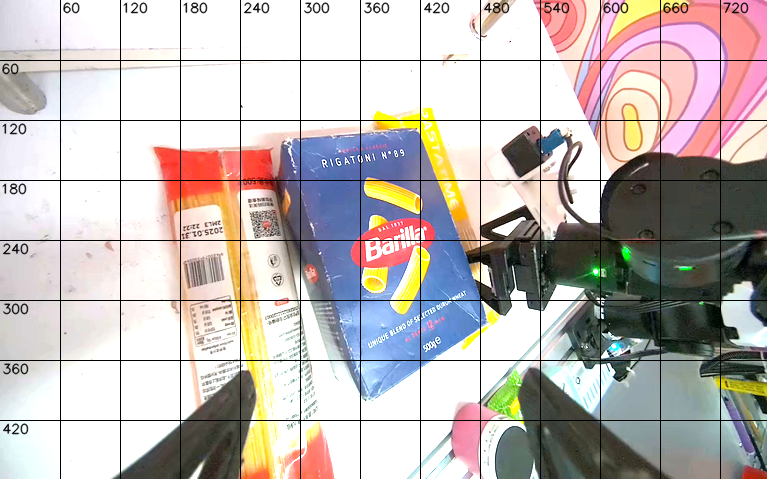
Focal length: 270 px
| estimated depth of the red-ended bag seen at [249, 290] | 21.5 cm |
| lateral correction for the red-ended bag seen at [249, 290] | 10.8 cm left |
